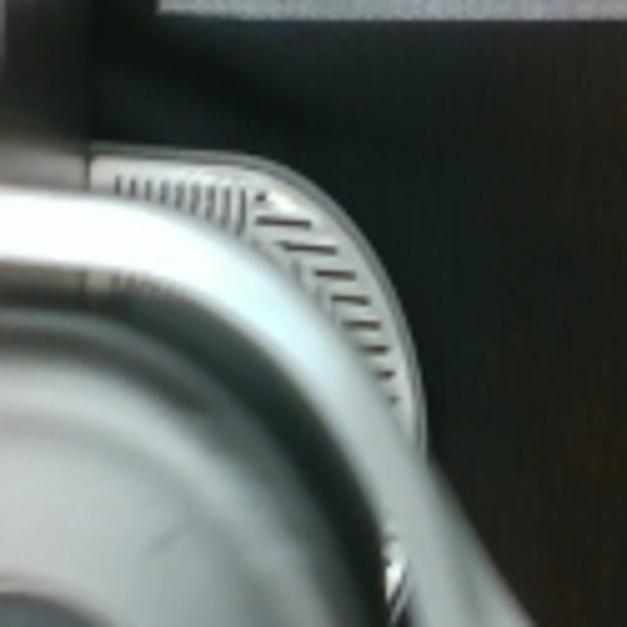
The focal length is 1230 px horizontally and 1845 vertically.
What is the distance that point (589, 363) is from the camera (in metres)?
0.466

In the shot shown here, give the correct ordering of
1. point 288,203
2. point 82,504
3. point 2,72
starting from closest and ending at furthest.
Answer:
point 82,504 < point 2,72 < point 288,203

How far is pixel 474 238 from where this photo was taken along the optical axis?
0.466m

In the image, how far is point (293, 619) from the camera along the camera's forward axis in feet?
0.575

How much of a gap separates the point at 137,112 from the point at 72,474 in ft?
1.006

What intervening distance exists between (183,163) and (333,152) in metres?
0.058

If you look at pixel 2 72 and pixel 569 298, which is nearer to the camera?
pixel 2 72

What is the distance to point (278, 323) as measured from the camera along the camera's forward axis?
0.181 m

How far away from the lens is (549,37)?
1.522 feet

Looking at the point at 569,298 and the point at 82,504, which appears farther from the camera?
the point at 569,298

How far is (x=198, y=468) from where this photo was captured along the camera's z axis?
169 mm

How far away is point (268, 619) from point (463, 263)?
0.303 meters

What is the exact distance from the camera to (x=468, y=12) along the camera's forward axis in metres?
0.465

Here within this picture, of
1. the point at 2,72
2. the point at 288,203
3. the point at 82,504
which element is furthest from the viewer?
the point at 288,203

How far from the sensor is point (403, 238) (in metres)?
0.467

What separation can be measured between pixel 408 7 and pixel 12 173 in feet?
0.562

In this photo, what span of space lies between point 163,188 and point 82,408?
285 mm

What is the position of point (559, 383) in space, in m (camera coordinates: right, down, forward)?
(0.093, 0.018, 0.467)

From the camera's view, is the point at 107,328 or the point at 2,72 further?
the point at 2,72

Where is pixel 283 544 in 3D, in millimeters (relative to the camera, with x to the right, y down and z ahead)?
(-4, 22, 175)

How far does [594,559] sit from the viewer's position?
468 mm

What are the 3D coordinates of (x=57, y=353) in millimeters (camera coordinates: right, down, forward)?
(-35, 4, 169)

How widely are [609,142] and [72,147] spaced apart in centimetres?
19.7
